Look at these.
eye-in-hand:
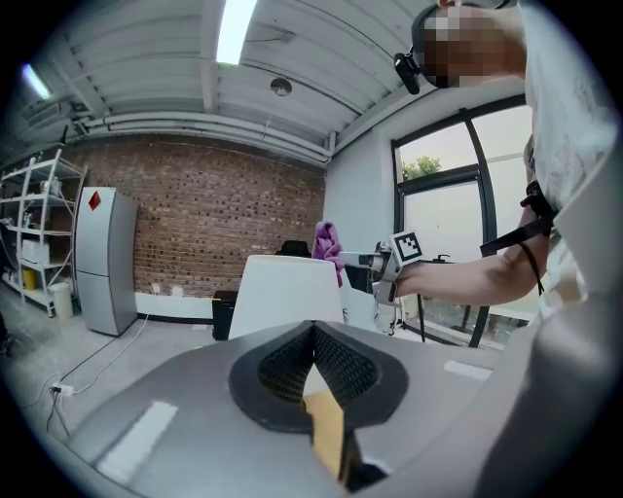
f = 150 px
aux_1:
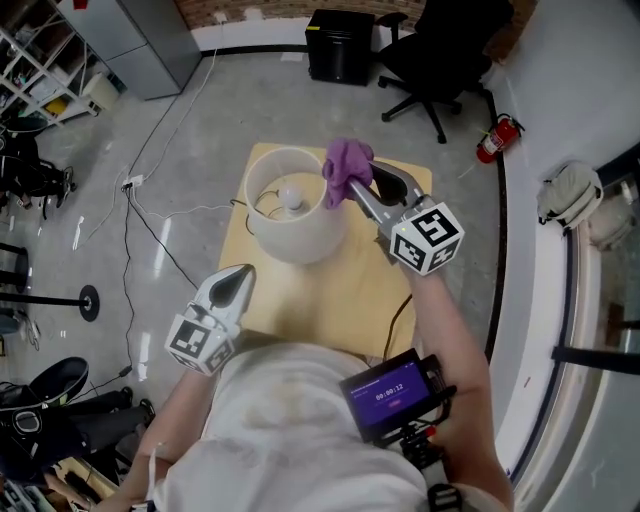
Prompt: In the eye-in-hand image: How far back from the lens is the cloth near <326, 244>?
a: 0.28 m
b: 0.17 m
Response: a

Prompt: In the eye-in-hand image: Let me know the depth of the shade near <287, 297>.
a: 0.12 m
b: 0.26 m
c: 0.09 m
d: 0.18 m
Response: d

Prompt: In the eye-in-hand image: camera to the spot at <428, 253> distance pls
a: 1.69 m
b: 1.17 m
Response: b

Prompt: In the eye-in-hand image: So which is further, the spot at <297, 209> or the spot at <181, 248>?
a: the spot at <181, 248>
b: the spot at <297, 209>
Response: b

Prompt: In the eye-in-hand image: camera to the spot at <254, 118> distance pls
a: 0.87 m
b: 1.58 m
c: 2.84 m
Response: b

